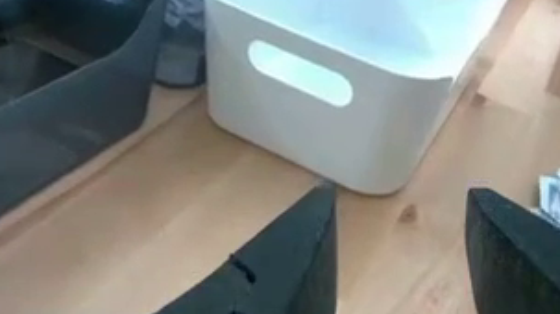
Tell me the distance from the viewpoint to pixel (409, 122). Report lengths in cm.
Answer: I'd estimate 28.4 cm.
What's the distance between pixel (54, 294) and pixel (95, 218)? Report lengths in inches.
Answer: Close to 1.6 in.
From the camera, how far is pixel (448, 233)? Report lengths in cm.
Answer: Its depth is about 30.5 cm.
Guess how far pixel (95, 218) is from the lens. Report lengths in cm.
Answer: Approximately 28.3 cm.
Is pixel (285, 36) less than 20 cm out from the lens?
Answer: no
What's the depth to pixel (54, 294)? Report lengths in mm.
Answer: It's 252 mm away.
